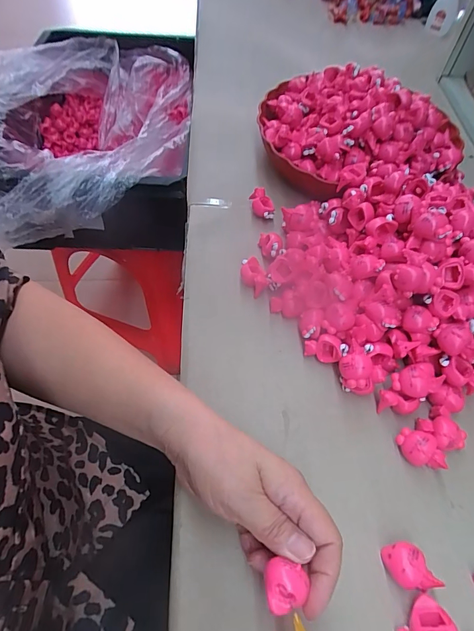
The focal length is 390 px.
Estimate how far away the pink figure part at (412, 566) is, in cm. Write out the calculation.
Opposite edges: (392, 543), (425, 591)
Actual size ≈ 3.8 cm
Size in pixels = √((425 - 392)² + (591 - 543)²) = 58 px
Depth = focal length × actual size / size in pixels = 390 × 3.8 / 58 = 25.6 cm
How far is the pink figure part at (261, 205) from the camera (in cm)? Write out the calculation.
Opposite edges: (257, 187), (265, 219)
Actual size ≈ 3.7 cm
Size in pixels = √((265 - 257)² + (219 - 187)²) = 33 px
Depth = focal length × actual size / size in pixels = 390 × 3.7 / 33 = 43.7 cm
